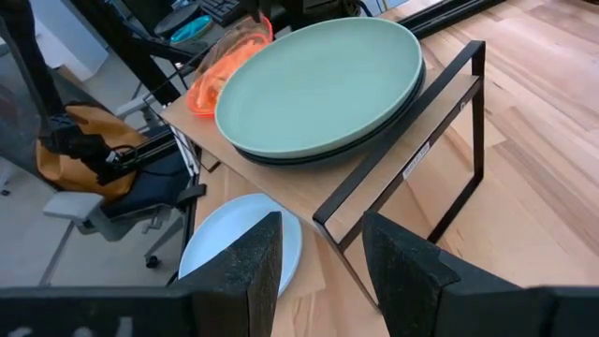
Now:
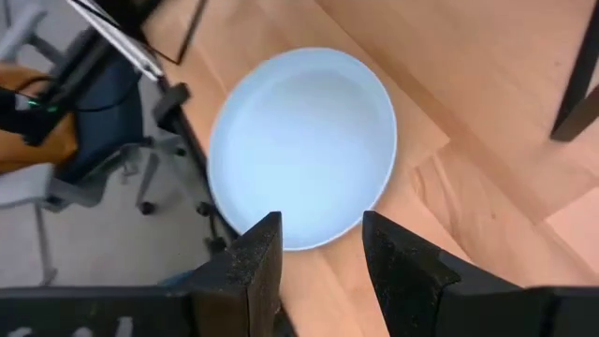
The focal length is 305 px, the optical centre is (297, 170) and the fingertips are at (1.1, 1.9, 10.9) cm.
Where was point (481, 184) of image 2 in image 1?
[328, 323]
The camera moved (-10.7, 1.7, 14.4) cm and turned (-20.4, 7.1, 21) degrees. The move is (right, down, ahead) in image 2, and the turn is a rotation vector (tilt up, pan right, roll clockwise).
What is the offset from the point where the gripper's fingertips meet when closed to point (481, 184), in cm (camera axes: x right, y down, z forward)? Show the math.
In image 1: (328, 323)
Lens distortion: small
Corrected for the turn = (328, 323) rotated by (20.4, -7.1, -21) degrees = (318, 192)
Disparity in x = 318 − 481 = -163 px
Pixels from centre = 318 − 297 = 21 px
Depth = (focal length × move right − pixels from centre × move ahead) ÷ disparity = (305 × (-10.7) − 21 × 14.4) ÷ (-163) = (-3263.5 − 302.4) ÷ (-163) = -3565.9 ÷ (-163) = 21.9 cm
Right of the camera = (x − centre x) × depth ÷ focal length = (481 − 297) × 21.9 ÷ 305 = 13.2 cm
Down from the camera = (y − centre y) × depth ÷ focal length = (184 − 170) × 21.9 ÷ 305 = 1.0 cm
Offset = (right, down, depth) − fingertips = (13.2, 1.0, 21.9) − (1.1, 1.9, 10.9) = (12.1, -0.9, 11.0) cm
Would closing now pinch that exact spot? no
